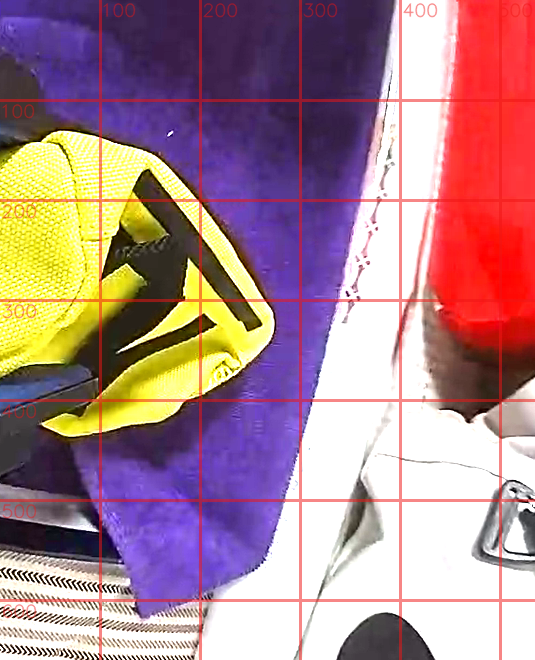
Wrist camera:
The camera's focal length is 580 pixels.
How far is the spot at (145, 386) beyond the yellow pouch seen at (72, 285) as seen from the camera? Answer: 5.5 cm
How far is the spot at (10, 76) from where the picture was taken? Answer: 8.0 cm
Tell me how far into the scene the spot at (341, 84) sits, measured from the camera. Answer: 21.2 cm
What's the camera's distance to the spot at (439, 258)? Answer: 27.9 cm
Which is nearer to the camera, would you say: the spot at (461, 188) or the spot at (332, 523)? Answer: The spot at (332, 523)
